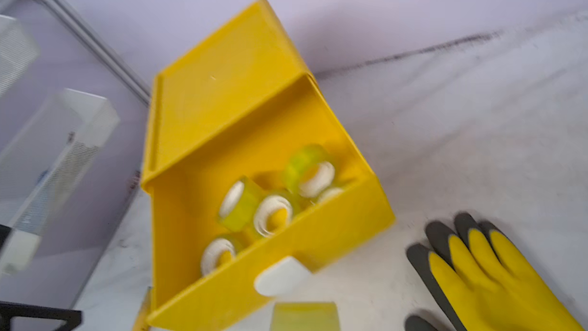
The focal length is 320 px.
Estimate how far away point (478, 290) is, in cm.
29.8
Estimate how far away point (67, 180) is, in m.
0.599
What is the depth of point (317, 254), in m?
0.233
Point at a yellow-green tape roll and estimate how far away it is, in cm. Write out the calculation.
Pixel: (309, 175)
Edges: (288, 189), (330, 155)
Size in the image = sqrt((330 - 288)**2 + (189 - 155)**2) = 54 px
Actual size ~ 4.4 cm
Distance from the camera = focal length * actual size / size in the image = 320 * 4.4 / 54 = 26.1 cm
